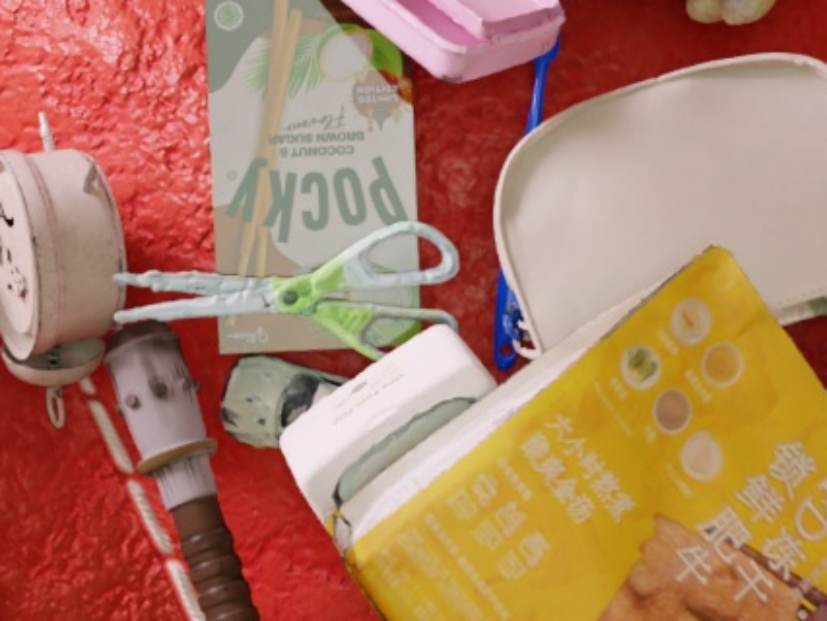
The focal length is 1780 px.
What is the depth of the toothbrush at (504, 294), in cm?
90.7
